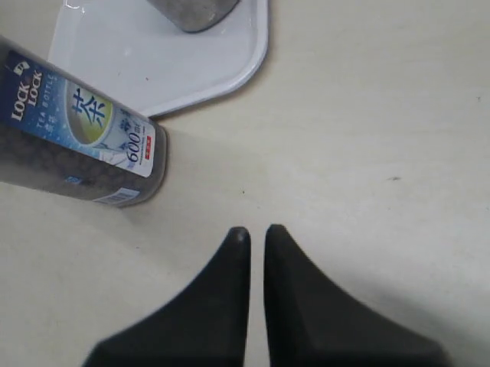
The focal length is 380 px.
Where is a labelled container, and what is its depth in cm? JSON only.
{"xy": [72, 143], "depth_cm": 21.1}
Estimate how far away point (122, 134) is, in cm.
23.9
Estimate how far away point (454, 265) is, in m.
0.162
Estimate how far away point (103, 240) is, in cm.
28.3
